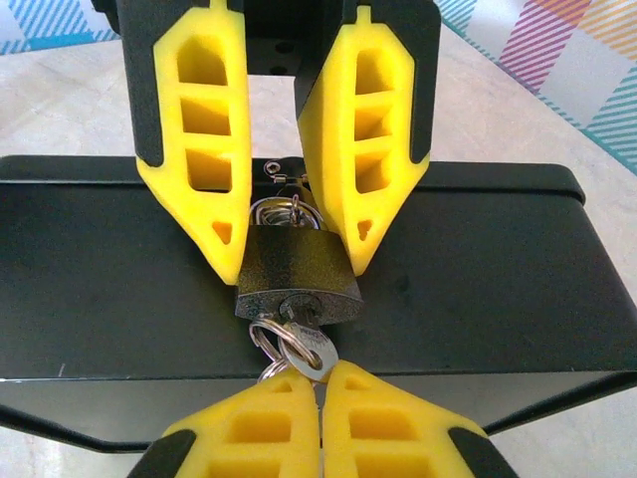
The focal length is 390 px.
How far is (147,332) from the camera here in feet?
0.377

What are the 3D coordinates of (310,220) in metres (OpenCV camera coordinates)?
(-0.001, -0.007, 0.130)

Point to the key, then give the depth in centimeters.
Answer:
(311,349), 9.3 centimeters

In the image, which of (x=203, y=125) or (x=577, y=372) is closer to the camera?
(x=203, y=125)

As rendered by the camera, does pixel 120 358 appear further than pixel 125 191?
No

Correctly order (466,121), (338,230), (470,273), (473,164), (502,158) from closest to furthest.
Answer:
(338,230) < (470,273) < (473,164) < (502,158) < (466,121)

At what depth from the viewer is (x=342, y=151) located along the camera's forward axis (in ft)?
0.324

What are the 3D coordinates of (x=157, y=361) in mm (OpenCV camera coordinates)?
(-44, 35, 111)

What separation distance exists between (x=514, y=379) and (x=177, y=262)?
0.114 meters

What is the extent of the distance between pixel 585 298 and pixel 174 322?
13.4 cm

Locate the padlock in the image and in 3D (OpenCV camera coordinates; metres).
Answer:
[300, 284], at (-0.003, 0.011, 0.094)

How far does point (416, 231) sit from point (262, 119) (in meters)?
0.360

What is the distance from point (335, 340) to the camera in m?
0.117

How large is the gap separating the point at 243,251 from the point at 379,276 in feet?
0.170

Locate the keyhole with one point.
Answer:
[300, 312]

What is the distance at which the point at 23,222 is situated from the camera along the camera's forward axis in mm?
133

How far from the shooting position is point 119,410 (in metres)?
0.143

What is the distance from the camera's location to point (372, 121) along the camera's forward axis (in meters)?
0.104

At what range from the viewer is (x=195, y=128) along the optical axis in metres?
0.095

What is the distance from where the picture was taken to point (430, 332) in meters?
0.120
